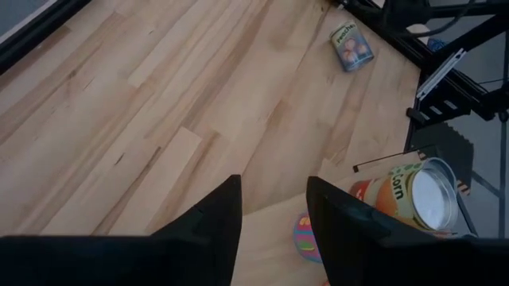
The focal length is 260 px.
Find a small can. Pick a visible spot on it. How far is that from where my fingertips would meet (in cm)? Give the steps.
Where the fingertips would meet: pixel (280, 190), depth: about 11.0 cm
Small can: pixel (348, 42), depth: about 62.2 cm
Ahead = object depth - fingertip depth = 62.2 - 11.0 = 51.2 cm
Right of the fingertips: about 21.5 cm
Down from the fingertips: about -26.9 cm
Straight-line distance = sqrt(ahead^2 + right^2 + down^2) = sqrt(51.2^2 + 21.5^2 + (-26.9)^2) = 61.7 cm
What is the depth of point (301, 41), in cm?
61.2
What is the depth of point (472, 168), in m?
2.158
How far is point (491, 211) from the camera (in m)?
2.088
